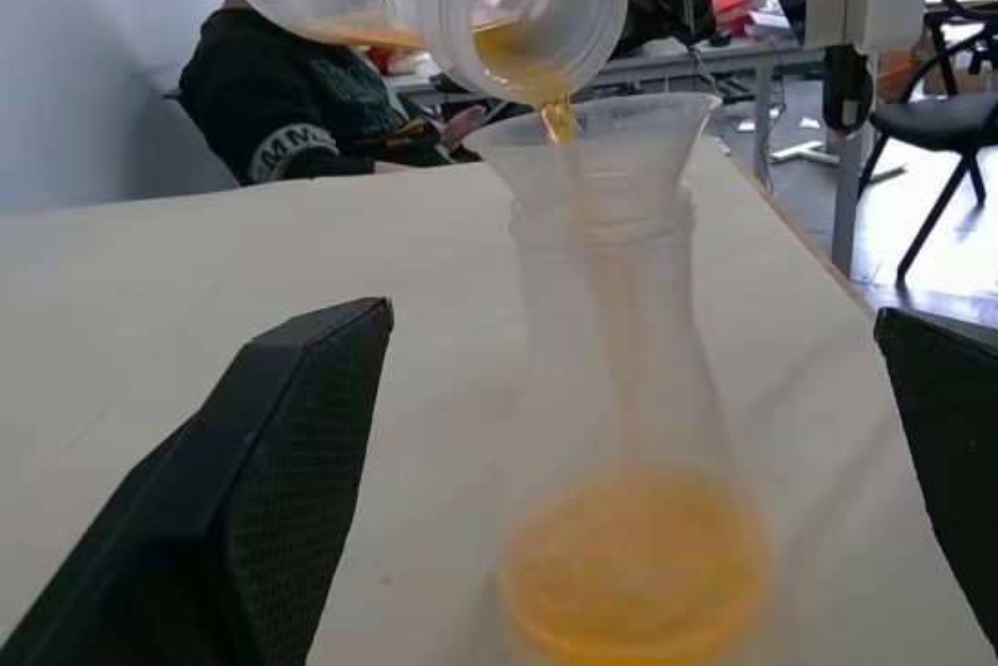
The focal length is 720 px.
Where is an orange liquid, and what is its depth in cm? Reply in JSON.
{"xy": [634, 599], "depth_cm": 23.0}
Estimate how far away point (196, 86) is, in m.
0.914
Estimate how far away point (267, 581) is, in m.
0.063
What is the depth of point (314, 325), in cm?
8.3
